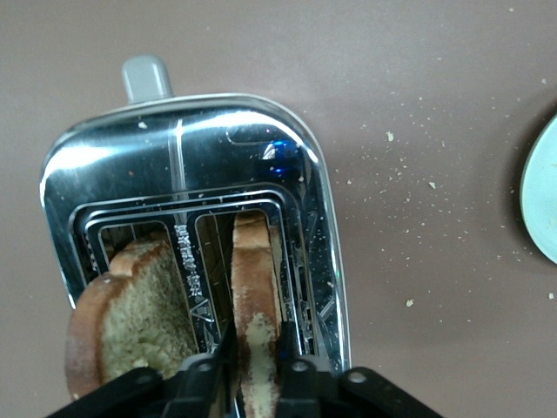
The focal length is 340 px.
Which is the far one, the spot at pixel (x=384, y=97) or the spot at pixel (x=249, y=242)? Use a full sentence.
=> Between the spot at pixel (x=384, y=97) and the spot at pixel (x=249, y=242), the greater distance from the camera belongs to the spot at pixel (x=384, y=97).
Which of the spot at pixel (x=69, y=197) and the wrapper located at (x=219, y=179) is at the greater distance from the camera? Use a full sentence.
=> I can't answer that: there isn't a wrapper in the photo.
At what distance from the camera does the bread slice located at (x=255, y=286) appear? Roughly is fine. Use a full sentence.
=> The depth at the bread slice located at (x=255, y=286) is 14 centimeters.
